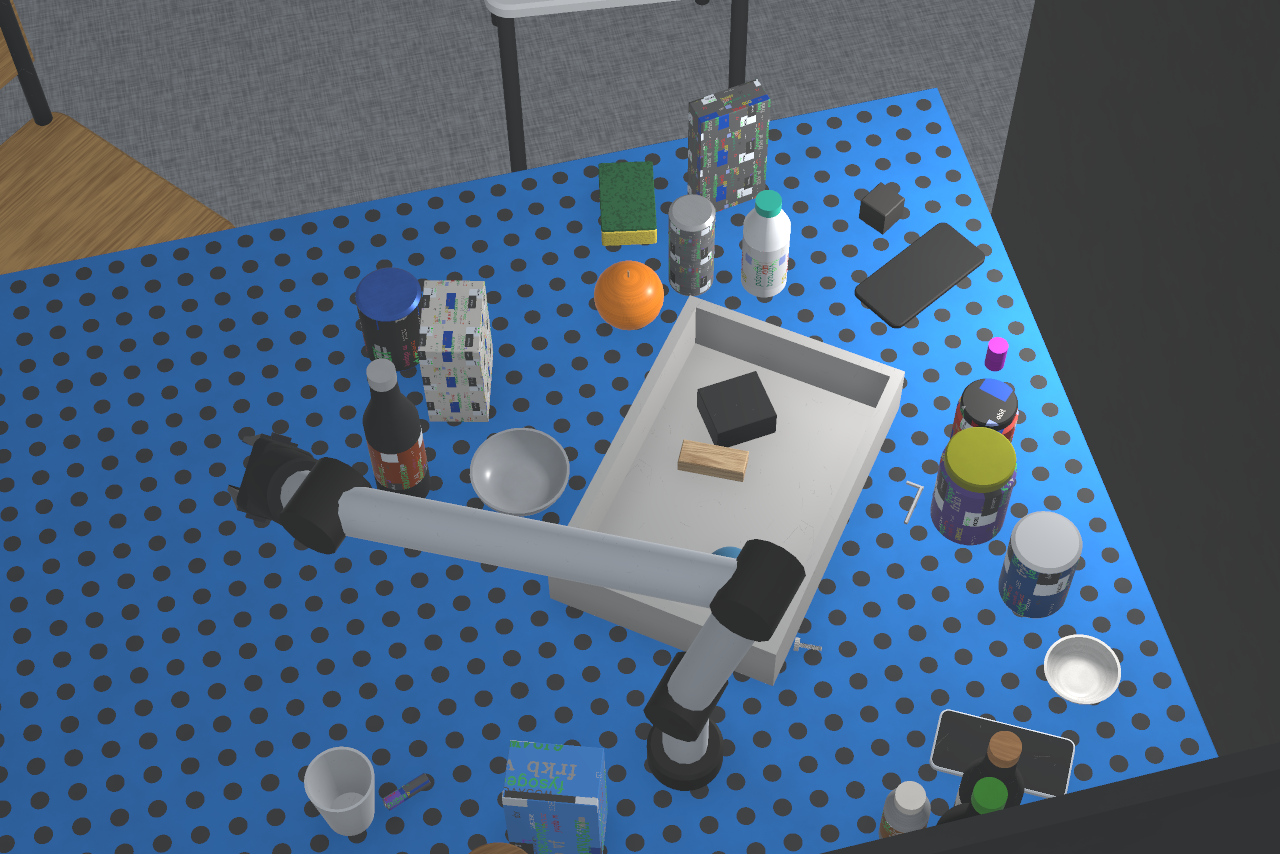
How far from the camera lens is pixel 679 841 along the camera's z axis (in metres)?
2.195

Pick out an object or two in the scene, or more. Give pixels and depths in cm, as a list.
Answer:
- can (691, 244): 246.3 cm
- jar (973, 486): 226.8 cm

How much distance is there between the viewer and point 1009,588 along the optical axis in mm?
2299

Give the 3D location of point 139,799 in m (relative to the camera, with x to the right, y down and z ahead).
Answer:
(-0.514, 0.383, 2.225)

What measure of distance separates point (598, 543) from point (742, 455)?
554 mm

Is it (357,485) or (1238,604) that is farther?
(1238,604)

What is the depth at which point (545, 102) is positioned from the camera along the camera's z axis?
3.909 meters

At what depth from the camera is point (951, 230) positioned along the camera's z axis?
2591 millimetres

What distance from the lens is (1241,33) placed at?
2090mm

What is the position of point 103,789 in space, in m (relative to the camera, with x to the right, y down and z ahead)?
(-0.552, 0.373, 2.232)

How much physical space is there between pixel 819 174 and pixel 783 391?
0.322m

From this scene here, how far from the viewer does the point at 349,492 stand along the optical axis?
194.0cm

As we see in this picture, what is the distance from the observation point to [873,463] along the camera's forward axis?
242.6cm

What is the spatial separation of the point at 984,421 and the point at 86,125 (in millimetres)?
2143

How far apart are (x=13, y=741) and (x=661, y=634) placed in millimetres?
686

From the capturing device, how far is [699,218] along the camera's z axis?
96.32 inches

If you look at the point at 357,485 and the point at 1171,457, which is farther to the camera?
the point at 1171,457

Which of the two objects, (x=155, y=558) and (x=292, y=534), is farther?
(x=155, y=558)
